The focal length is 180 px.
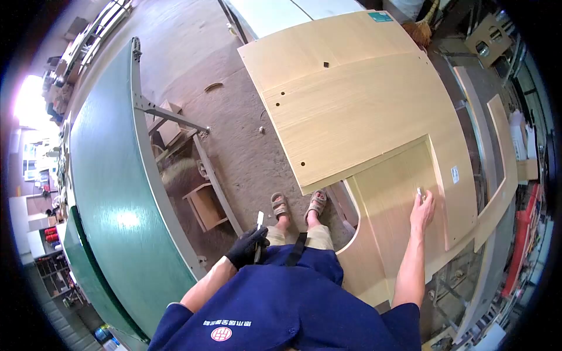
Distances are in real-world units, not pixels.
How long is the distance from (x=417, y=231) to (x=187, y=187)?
5.226ft

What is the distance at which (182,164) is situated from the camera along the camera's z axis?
4.737 feet

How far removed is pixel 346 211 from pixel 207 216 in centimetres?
98.3

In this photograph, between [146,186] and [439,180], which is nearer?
[439,180]

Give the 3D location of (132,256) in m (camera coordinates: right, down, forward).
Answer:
(-0.722, 0.389, 0.575)

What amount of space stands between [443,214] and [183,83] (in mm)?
2159

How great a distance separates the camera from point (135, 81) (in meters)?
0.601

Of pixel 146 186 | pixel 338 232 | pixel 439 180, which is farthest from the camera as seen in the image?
pixel 338 232

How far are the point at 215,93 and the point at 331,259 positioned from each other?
1.534m

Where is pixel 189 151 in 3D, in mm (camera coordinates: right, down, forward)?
(-821, -214, 1429)

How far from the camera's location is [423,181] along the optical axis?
49.6cm

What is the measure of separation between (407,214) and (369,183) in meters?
0.191

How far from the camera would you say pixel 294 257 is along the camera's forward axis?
0.495 metres

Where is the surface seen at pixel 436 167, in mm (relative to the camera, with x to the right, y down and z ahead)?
(547, -28, 468)

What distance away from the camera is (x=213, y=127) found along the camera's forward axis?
139.9 centimetres

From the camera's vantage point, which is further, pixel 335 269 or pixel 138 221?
pixel 138 221

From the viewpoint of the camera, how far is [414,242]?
396 mm

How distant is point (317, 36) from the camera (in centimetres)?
50.9

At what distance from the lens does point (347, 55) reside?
1.631 ft

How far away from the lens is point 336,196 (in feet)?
3.787

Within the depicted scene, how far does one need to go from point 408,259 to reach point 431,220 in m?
0.163

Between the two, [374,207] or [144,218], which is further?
[144,218]

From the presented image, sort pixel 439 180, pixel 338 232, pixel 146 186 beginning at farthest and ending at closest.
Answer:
1. pixel 338 232
2. pixel 146 186
3. pixel 439 180
